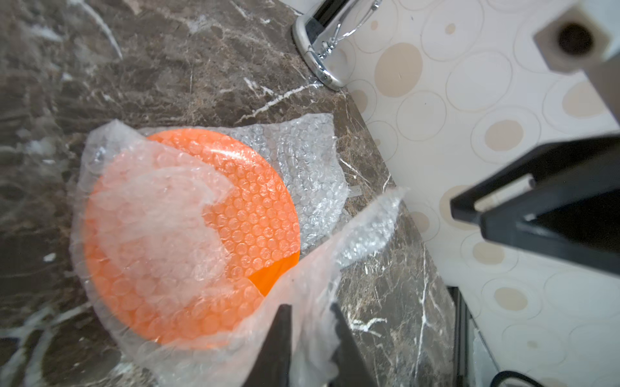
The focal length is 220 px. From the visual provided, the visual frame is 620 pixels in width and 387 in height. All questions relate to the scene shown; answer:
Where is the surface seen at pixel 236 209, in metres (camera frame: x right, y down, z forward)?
(-0.062, 0.013, 0.188)

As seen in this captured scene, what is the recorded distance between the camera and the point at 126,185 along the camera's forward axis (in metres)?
0.115

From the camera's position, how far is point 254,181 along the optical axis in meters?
0.204

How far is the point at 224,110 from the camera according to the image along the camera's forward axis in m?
0.228

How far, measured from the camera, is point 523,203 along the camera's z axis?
0.113 metres

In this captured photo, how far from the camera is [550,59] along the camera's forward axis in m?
0.133

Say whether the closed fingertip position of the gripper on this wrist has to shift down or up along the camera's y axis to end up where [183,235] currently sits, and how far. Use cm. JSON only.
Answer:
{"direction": "up", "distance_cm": 2.7}

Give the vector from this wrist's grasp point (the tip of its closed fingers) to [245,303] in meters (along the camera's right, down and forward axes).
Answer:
(-0.044, 0.023, 0.059)

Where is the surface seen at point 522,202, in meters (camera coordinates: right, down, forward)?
(0.113, 0.004, 0.113)

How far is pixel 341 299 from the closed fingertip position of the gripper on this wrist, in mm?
175

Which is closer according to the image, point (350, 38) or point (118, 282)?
point (118, 282)

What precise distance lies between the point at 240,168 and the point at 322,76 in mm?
293

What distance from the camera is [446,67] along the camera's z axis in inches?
17.79

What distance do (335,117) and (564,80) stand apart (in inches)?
15.41

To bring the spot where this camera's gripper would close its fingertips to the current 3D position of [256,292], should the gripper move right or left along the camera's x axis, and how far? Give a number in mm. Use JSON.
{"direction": "left", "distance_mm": 39}

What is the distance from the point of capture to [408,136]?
0.530 meters

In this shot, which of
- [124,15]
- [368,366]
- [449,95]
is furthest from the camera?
[449,95]

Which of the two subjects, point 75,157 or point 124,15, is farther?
point 124,15

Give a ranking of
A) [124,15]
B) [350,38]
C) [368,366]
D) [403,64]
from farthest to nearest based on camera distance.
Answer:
[350,38], [403,64], [124,15], [368,366]

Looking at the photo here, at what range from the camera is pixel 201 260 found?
5.46 inches

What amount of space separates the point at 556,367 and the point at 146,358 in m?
0.804

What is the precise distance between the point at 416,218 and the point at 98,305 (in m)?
0.608

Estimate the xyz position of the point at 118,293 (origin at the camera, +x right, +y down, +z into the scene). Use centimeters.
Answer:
(-9.9, 4.9, 11.3)

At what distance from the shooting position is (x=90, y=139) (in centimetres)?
14.1

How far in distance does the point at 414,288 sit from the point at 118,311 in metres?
0.415

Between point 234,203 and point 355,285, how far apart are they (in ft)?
0.603
